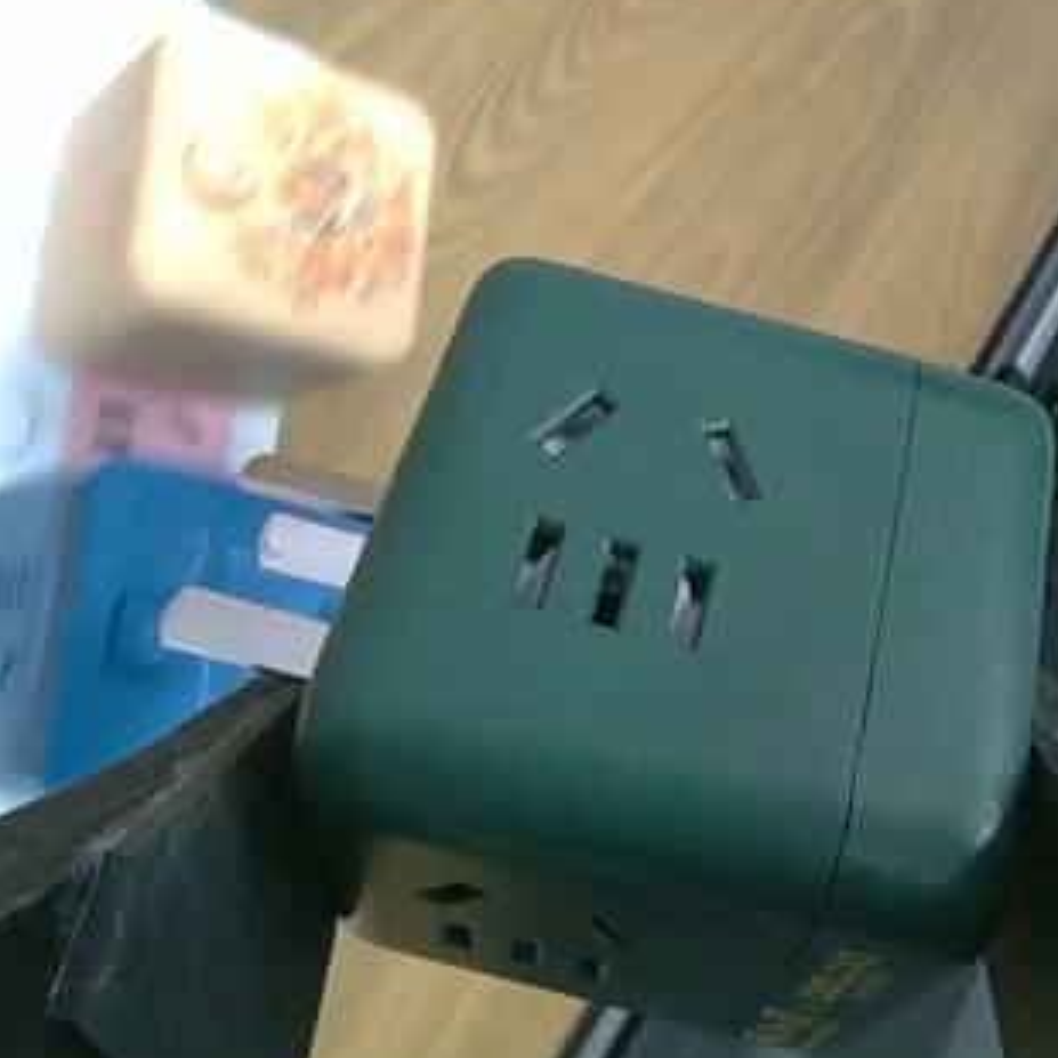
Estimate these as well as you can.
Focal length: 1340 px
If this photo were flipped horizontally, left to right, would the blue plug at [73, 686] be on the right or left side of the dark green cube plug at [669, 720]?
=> right
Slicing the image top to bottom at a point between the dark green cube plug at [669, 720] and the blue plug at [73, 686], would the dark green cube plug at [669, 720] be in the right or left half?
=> right
